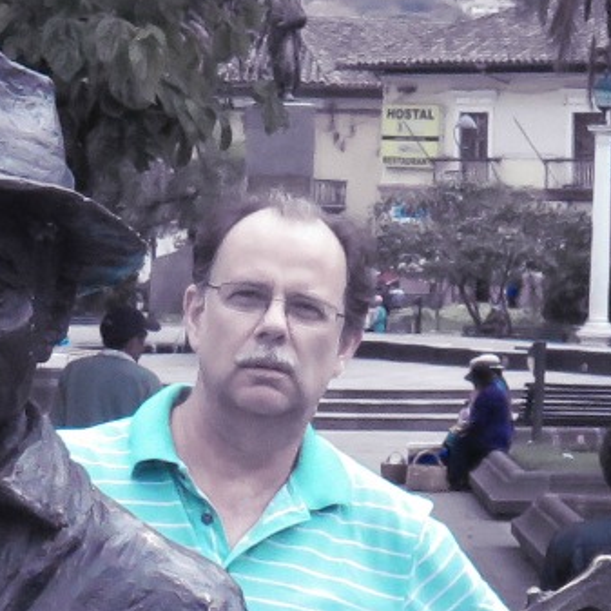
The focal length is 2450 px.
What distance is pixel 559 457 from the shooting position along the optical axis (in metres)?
22.3

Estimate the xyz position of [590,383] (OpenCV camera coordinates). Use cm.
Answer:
(377, 104, 3261)

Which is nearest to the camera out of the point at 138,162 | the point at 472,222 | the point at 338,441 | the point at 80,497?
the point at 80,497

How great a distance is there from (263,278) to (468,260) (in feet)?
164

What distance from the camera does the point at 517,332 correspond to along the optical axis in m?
49.0

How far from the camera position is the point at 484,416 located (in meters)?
21.0

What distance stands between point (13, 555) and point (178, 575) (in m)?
0.17

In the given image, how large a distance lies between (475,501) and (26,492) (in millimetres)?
18466

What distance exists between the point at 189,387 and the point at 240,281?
44 centimetres

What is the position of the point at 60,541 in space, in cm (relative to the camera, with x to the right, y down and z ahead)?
(-23, 23, 233)

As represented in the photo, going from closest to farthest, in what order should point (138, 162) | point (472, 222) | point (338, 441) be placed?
point (138, 162), point (338, 441), point (472, 222)

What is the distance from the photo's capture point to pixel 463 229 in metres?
53.8

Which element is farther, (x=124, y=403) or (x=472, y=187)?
(x=472, y=187)

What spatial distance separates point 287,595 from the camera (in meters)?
3.44

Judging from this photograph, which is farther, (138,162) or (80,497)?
(138,162)

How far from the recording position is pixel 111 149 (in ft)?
29.0

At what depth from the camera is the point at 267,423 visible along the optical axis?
3539 millimetres

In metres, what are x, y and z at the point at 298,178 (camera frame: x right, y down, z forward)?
(-0.14, -2.40, 46.55)

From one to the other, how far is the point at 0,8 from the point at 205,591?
7.12m

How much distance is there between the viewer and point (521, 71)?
77944mm

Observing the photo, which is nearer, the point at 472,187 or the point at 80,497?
the point at 80,497

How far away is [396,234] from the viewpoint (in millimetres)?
54824

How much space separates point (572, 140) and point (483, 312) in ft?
62.4
